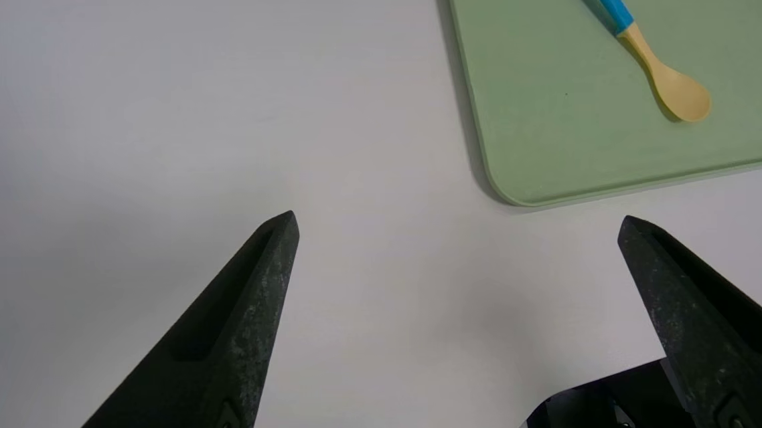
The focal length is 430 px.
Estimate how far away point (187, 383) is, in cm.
6.8
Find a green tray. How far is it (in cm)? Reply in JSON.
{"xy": [580, 139], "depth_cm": 34.9}
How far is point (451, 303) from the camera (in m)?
0.31
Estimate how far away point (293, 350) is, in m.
0.28
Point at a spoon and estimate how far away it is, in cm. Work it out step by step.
Location: (685, 97)
Edges: (616, 24), (704, 117)
Span in the image = sqrt((704 - 616)^2 + (117 - 24)^2) = 128 px
True span ≈ 11.1 cm
Distance = focal length * true span / span in the image = 430 * 11.1 / 128 = 37.3 cm
